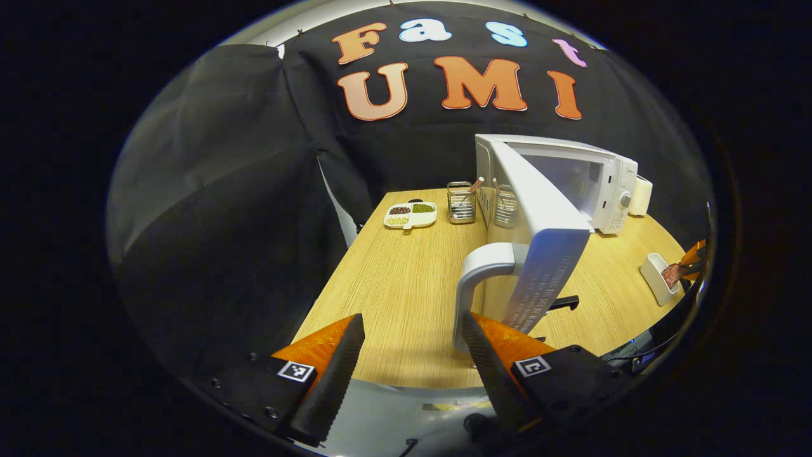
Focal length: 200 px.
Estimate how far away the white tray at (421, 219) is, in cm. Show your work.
Physical size ≈ 16.8 cm
Opposite edges: (384, 218), (436, 213)
Size in pixels = sqrt((436 - 384)^2 + (218 - 213)^2) = 52 px
Distance = focal length * physical size / size in pixels = 200 * 16.8 / 52 = 64.6 cm
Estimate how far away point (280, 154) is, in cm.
62.4
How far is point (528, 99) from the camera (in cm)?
56.3
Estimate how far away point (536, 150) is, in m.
0.350
